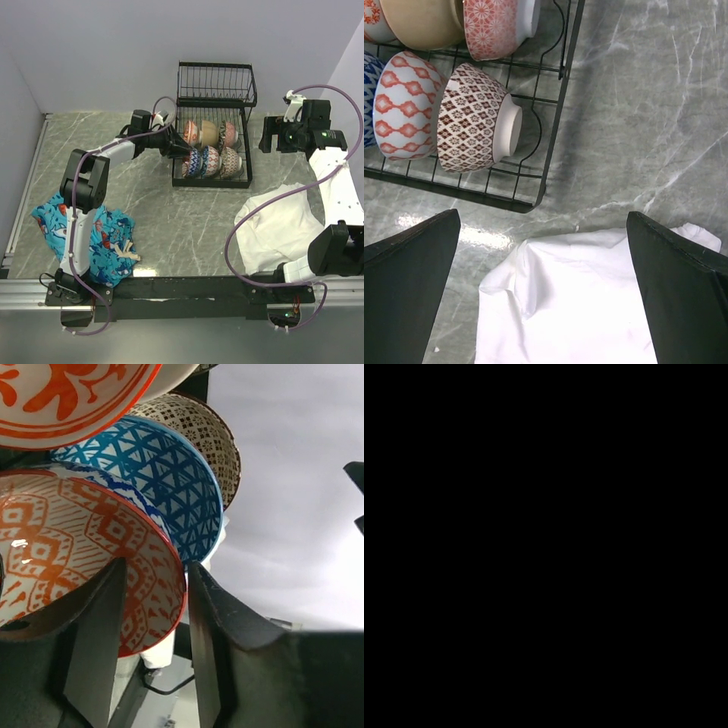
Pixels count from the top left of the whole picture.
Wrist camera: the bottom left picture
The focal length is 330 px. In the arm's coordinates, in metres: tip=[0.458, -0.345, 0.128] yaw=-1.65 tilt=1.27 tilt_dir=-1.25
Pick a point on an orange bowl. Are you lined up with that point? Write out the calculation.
Orange bowl: pixel (44, 550)
Going straight down, the gripper lands at: (23, 537)
Gap right in the image ~ 0.007 m
Gap up in the image ~ -0.010 m
Image right, in the arm's axes = (cos(yaw), sin(yaw)) = (cos(-1.65), sin(-1.65)) = (-0.079, -0.997)
Image up, in the arm's axes = (-sin(yaw), cos(yaw)) = (0.997, -0.079)
Move = gap right * image right + gap up * image up = 0.007 * (-0.079, -0.997) + (-0.010) * (0.997, -0.079) = (-0.011, -0.006) m
Target = tip + move = (0.458, -0.345) + (-0.011, -0.006) = (0.447, -0.351) m
Distance to move = sqrt((-0.011)**2 + (-0.006)**2) = 0.013 m
Lined up (within 0.02 m)? 0.013 < 0.02, so yes
